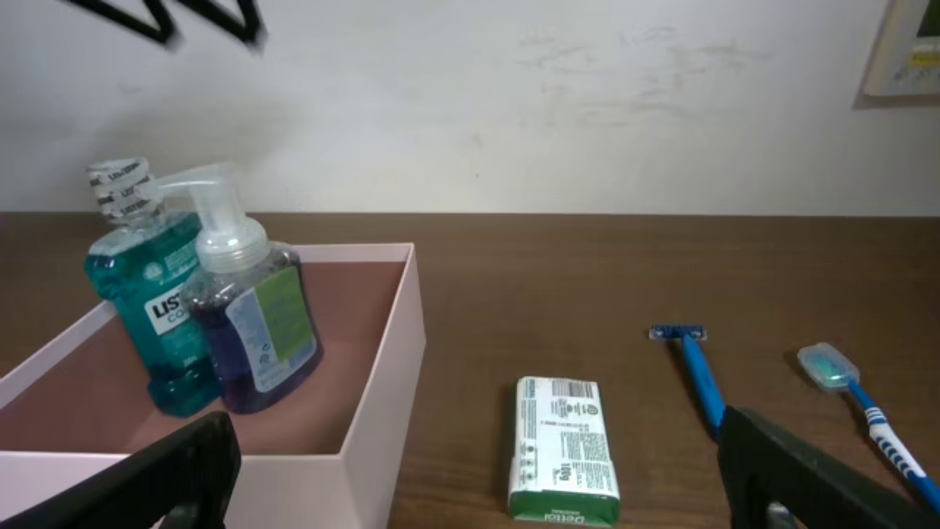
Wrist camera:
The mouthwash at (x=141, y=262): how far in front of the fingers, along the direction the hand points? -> 18 cm.
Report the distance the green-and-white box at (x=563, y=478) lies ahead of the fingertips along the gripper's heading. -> 11 cm.
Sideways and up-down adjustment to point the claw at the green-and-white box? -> 5 cm to the right, then 13 cm down.
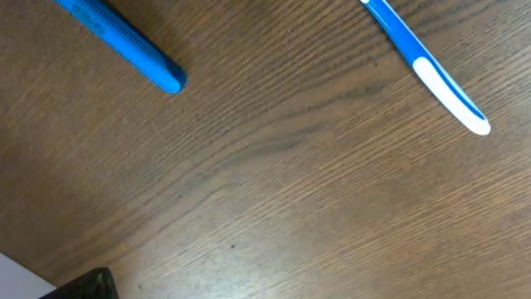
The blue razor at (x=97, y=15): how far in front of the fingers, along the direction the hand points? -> 11 cm.
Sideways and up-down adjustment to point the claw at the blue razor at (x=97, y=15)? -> 9 cm to the left, then 4 cm up.
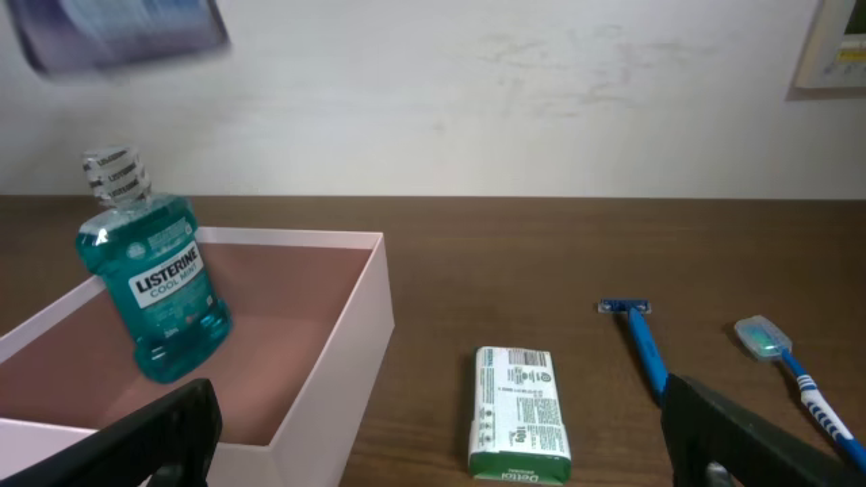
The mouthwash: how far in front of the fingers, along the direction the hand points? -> 18 cm.
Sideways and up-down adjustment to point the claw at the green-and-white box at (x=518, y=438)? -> 5 cm to the right, then 13 cm down.
